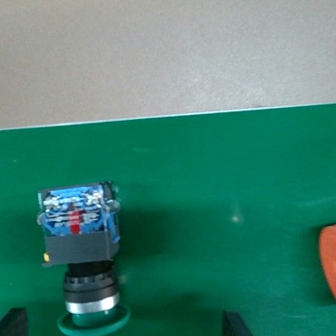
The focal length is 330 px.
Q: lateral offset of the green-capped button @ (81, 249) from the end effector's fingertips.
Around 0.022 m left.

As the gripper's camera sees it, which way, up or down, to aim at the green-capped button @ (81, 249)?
Looks like up.

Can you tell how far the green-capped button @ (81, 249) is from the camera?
Around 0.161 m.

